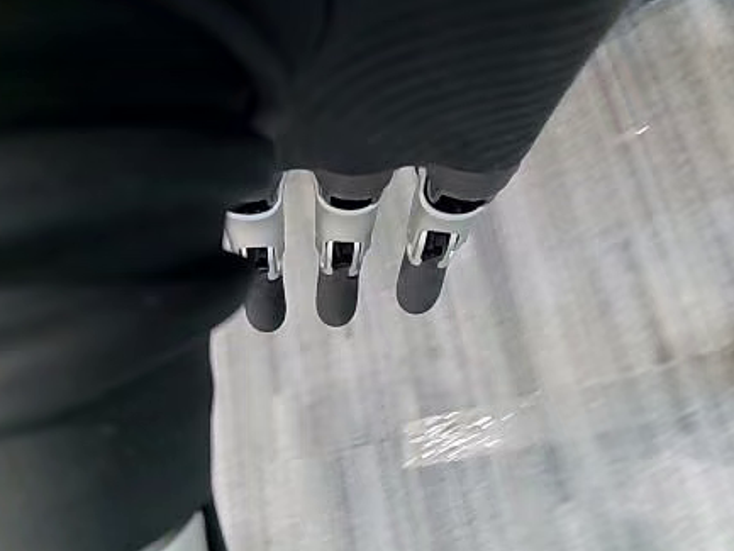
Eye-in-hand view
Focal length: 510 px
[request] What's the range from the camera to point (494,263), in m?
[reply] 0.634
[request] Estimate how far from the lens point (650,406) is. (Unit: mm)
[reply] 527
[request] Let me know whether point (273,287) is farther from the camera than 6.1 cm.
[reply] Yes
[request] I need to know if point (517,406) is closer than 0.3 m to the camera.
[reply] No
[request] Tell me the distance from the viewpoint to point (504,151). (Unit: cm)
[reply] 9.4
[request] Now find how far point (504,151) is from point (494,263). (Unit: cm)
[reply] 55.5
